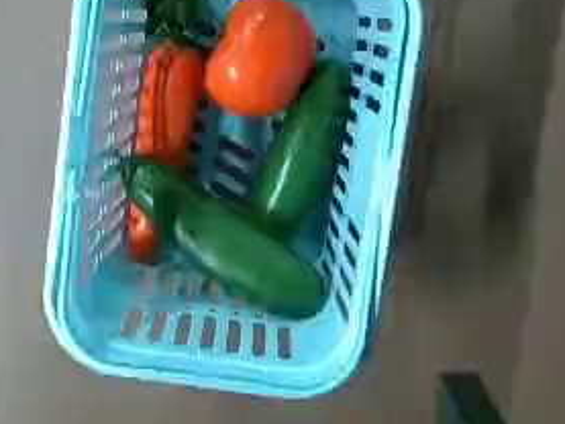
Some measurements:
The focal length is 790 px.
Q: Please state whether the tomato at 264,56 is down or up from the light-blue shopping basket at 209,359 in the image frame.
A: up
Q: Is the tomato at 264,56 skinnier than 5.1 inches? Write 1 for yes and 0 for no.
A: 1
